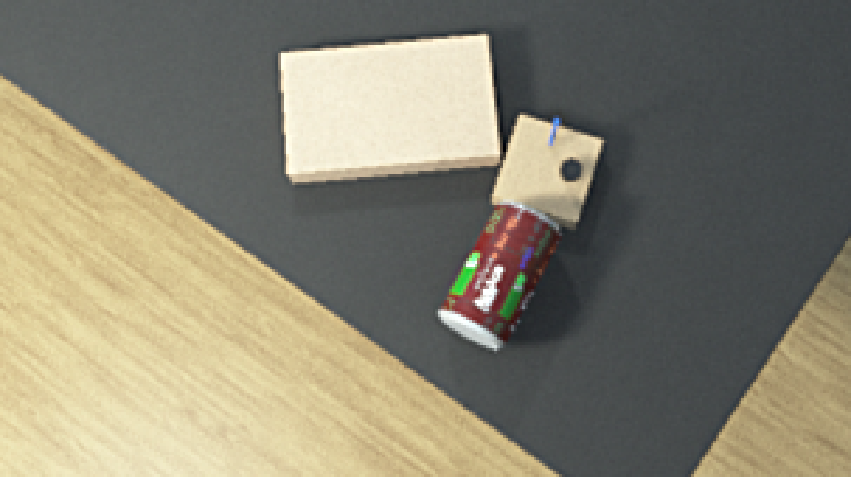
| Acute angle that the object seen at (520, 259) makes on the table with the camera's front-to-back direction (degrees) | 33 |
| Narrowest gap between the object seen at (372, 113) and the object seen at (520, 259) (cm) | 4.7 |
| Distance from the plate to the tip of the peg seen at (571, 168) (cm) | 1.0 |
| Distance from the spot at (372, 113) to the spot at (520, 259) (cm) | 20.3 |
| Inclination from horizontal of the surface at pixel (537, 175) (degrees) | 0 |
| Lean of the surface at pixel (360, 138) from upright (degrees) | 90 |
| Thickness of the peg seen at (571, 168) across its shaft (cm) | 2.1 |
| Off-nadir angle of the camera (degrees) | 14 |
